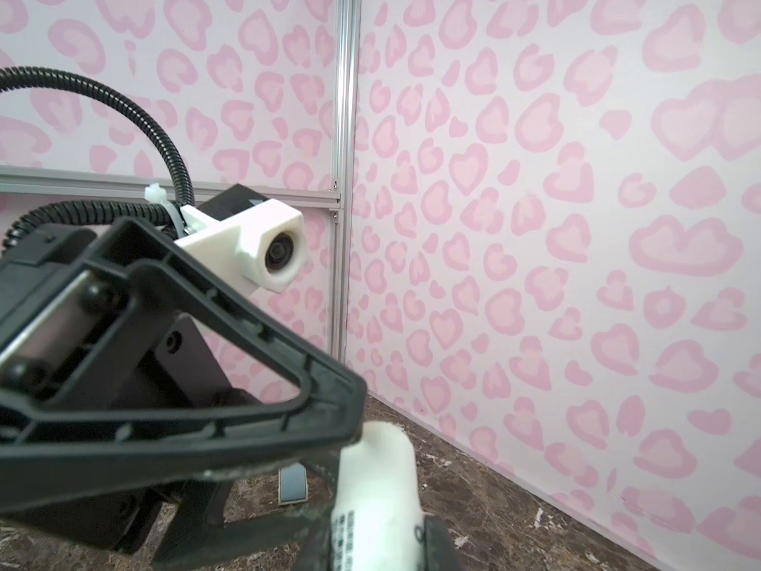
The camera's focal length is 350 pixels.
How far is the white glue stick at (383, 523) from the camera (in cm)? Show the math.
Real span ≈ 2.2 cm
Edge pixels: (332, 525), (423, 523)
Span in the image = √((423 − 332)² + (525 − 523)²) = 91 px
Distance = focal length × real span / span in the image = 350 × 2.2 / 91 = 8.5 cm
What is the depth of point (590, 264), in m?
0.490
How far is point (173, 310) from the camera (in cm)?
10.4
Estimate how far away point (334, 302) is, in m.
0.854
